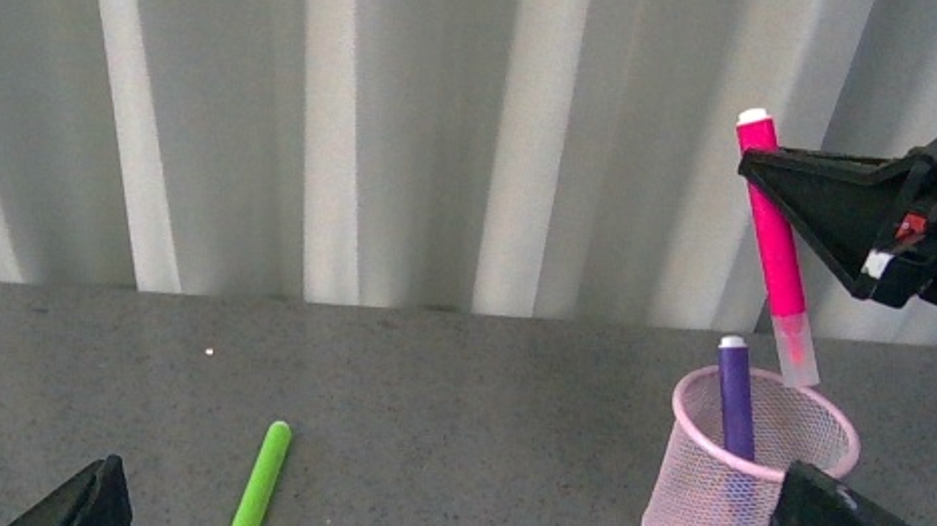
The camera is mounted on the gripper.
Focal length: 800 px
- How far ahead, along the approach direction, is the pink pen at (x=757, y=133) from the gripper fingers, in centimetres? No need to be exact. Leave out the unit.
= 26
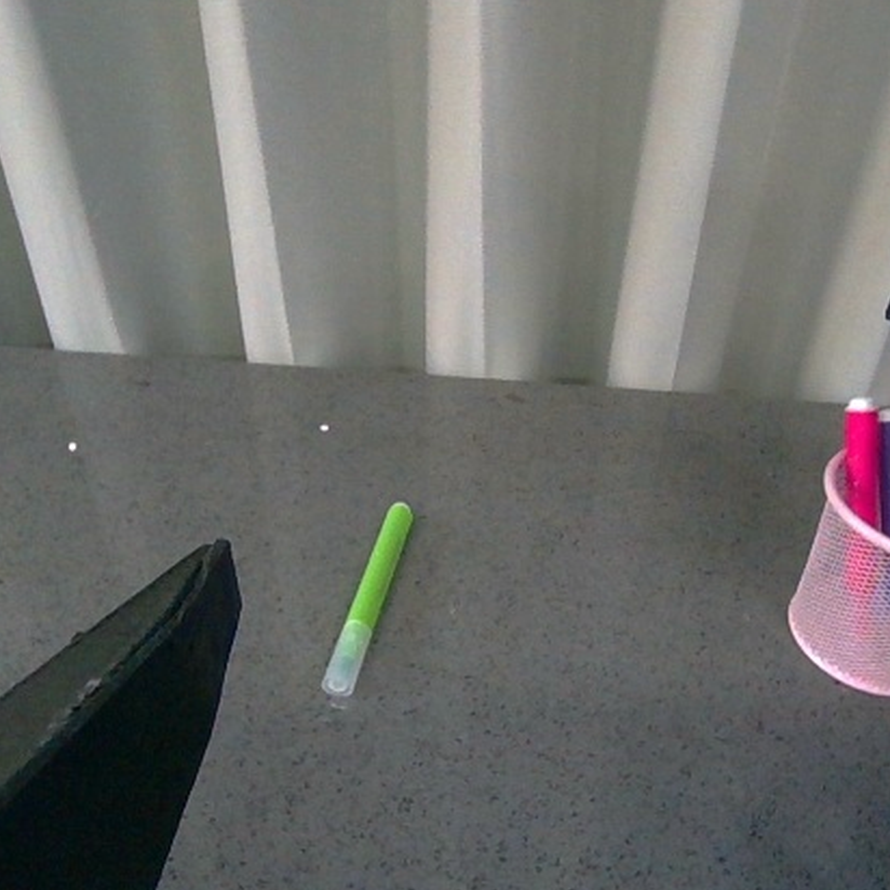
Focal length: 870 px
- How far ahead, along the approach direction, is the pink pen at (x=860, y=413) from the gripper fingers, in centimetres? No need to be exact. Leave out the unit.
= 28
